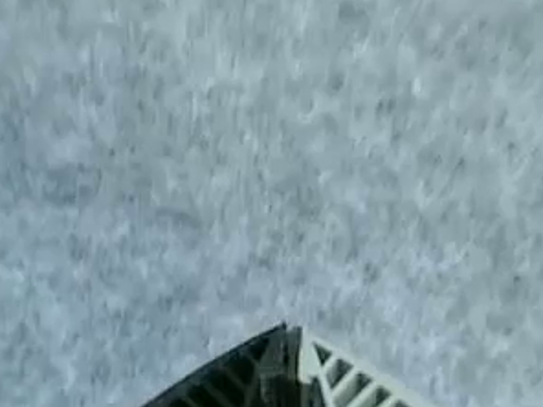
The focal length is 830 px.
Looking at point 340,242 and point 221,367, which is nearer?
point 221,367

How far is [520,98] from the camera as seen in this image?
0.15 m

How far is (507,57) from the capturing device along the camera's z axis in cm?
14.9

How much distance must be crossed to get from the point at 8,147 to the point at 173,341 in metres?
0.04

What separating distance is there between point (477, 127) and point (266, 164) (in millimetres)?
39

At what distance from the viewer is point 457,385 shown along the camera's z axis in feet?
0.47

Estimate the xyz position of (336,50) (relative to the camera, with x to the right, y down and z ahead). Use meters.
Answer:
(0.012, -0.027, 0.149)

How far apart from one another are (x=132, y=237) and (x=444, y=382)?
0.06m

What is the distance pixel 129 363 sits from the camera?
0.466 ft

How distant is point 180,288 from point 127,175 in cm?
2.2

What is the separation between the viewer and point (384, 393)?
0.11m

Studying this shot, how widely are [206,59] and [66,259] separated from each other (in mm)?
42

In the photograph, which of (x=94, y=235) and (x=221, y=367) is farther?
(x=94, y=235)

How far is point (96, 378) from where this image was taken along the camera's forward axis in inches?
5.57

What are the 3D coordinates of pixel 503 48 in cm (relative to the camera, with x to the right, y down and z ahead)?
(4.2, -2.8, 15.0)

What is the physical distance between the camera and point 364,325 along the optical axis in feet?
0.47

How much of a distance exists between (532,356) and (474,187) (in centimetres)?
3.2

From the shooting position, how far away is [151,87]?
14.7 cm

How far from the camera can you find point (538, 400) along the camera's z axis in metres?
0.14

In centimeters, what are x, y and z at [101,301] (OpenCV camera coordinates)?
(-2.9, 1.7, 14.3)
